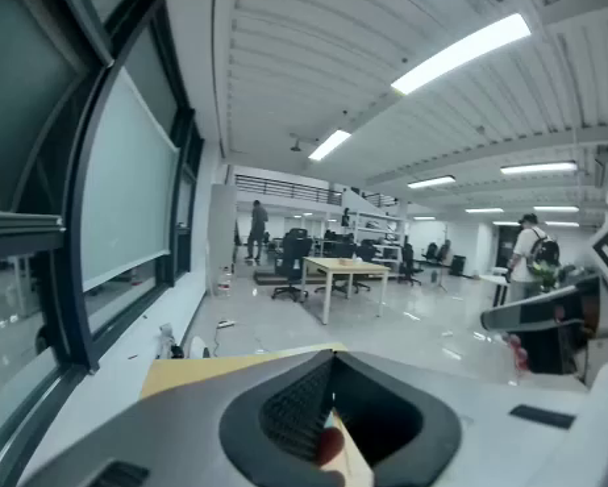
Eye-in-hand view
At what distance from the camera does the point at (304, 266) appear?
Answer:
319.0 centimetres.
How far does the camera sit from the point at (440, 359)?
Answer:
157.8 centimetres.
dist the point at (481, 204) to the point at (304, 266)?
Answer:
527.6 centimetres.
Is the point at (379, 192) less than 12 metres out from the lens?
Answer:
Yes.
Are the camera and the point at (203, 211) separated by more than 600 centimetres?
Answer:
No.
